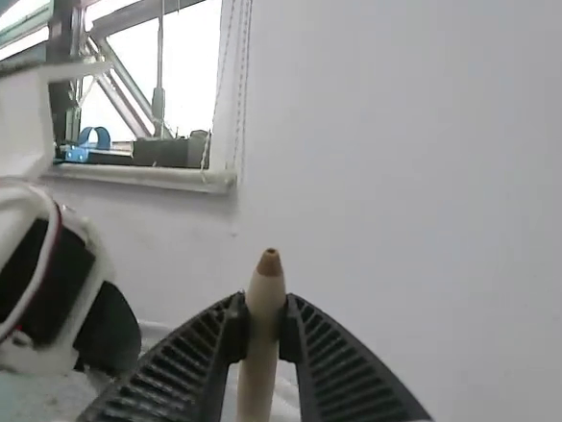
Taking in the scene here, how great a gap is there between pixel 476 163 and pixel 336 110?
17.6 cm

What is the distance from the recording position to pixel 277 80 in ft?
1.891

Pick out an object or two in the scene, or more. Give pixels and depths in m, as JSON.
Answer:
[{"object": "wooden pencil", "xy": [265, 273], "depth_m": 0.120}]

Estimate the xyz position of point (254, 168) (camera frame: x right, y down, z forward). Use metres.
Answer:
(-0.038, -0.059, 0.608)

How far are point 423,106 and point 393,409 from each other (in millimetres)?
411

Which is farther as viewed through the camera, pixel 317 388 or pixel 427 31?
pixel 427 31

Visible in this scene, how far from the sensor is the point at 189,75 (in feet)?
2.855

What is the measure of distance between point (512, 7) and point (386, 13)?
127 millimetres

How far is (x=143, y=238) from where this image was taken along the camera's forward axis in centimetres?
78.1

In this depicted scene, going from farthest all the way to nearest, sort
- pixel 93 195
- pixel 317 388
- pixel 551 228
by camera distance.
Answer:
pixel 93 195, pixel 551 228, pixel 317 388

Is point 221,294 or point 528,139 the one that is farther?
point 221,294

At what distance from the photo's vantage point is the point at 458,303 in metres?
0.422

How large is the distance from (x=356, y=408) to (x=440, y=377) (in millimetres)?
406

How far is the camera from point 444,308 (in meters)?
0.431

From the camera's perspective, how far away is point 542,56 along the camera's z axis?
0.374 m

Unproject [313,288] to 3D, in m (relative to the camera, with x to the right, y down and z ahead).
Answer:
(0.041, 0.098, 0.542)

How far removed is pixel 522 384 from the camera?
0.385 meters

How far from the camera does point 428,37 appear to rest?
0.439m
